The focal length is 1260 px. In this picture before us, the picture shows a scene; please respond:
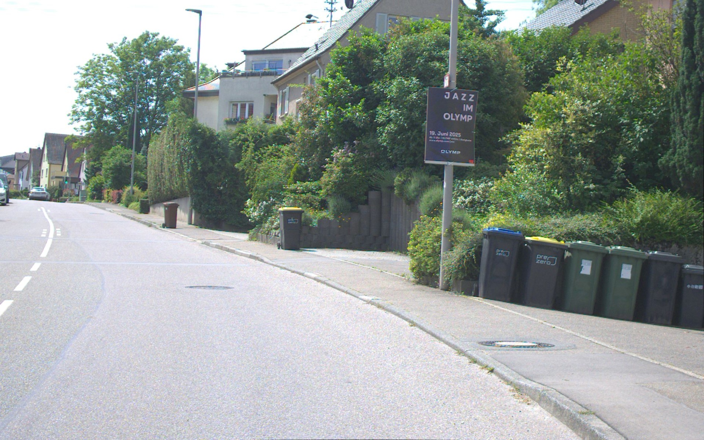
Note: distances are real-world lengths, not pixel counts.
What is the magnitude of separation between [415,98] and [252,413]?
77.5 feet

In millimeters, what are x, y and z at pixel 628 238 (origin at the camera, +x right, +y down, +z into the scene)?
(4289, 351, 19340)

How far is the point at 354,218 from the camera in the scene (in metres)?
33.6

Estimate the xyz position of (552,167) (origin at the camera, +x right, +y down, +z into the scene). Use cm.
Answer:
(343, -81, 2128)

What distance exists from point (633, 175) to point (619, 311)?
3.00 metres

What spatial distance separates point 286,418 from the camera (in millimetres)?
9022

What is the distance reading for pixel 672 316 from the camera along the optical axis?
18610mm

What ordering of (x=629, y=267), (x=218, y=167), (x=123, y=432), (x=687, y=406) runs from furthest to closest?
(x=218, y=167) > (x=629, y=267) > (x=687, y=406) > (x=123, y=432)

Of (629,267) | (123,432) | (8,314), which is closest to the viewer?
(123,432)

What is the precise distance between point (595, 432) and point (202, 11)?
142ft

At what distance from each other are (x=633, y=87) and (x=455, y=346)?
31.4 ft

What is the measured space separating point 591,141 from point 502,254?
308cm

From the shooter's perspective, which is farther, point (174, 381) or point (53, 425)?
point (174, 381)

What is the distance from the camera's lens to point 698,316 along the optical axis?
18.8m

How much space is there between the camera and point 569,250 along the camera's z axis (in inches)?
731

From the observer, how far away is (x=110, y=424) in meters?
8.87

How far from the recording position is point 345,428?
343 inches

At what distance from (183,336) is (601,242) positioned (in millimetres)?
7665

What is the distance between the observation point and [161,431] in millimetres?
8534

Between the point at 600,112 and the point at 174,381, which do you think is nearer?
the point at 174,381

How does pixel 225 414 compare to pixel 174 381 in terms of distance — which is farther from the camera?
pixel 174 381

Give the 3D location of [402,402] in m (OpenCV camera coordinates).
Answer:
(0.42, 1.45, 9.86)

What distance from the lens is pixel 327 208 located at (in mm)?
34614
